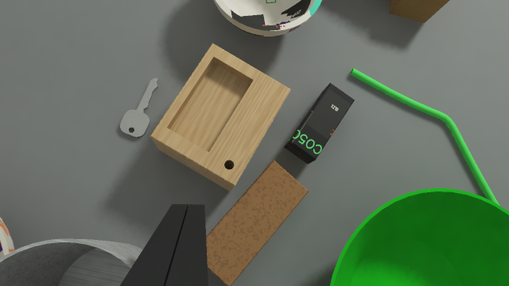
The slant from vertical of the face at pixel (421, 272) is 90 degrees.
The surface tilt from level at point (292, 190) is 0 degrees.
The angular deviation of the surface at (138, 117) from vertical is 89 degrees.
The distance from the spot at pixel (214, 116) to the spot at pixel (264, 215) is 7.5 cm.
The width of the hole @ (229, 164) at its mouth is 0.6 cm.
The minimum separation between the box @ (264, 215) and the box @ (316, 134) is 1.6 cm.
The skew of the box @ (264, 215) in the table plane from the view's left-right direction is 49 degrees.
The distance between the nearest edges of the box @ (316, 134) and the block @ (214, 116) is 1.8 cm.
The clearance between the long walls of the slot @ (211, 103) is 3.0 cm.
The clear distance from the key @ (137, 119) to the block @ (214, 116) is 1.5 cm.
